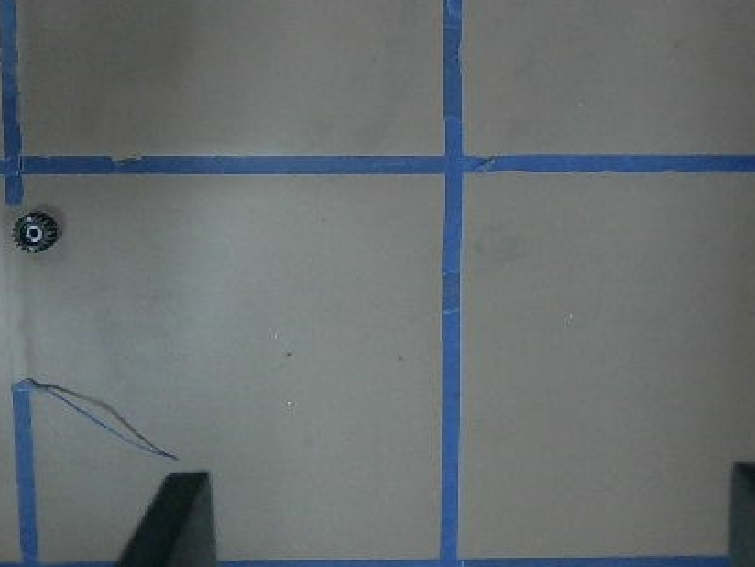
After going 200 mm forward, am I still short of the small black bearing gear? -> Yes.
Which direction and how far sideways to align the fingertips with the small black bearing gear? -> Left 218 mm.
